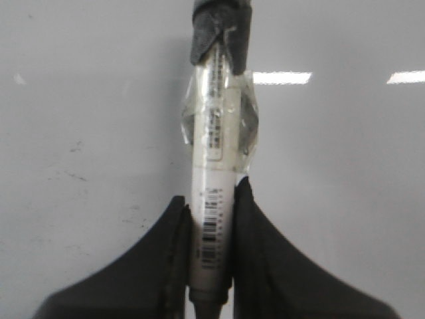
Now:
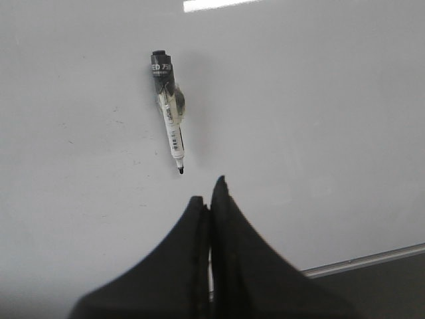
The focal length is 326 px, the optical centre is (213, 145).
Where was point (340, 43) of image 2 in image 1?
out of view
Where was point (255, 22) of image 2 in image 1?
[411, 19]
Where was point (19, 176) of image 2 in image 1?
out of view
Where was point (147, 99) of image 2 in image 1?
[153, 138]
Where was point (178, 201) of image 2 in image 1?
out of view
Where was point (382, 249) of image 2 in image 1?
out of view
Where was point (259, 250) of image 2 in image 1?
on the gripper
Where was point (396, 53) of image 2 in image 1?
out of view
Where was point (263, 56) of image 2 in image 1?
[414, 90]
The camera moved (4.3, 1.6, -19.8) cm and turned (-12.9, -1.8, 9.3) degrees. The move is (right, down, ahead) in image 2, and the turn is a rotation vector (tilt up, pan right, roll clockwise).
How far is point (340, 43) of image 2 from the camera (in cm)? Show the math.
Same point in image 1: out of view, so can't triangulate
Depth ≈ 35.2 cm
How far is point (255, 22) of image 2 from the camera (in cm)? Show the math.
Same point in image 1: (411, 19)
Lens distortion: small
Without the rotation = (411, 19) rotated by (12.9, 1.8, -9.3) degrees = (421, -117)
Shift in x = 421 − 255 = 166 px
Pixels from centre = 421 − 213 = 208 px
Depth = (focal length × move right − pixels from centre × move ahead) ÷ shift = (326 × 4.3 − 208 × (-19.8)) ÷ 166 = (1401.8 − (-4118.4)) ÷ 166 = 5520.2 ÷ 166 = 33.3 cm
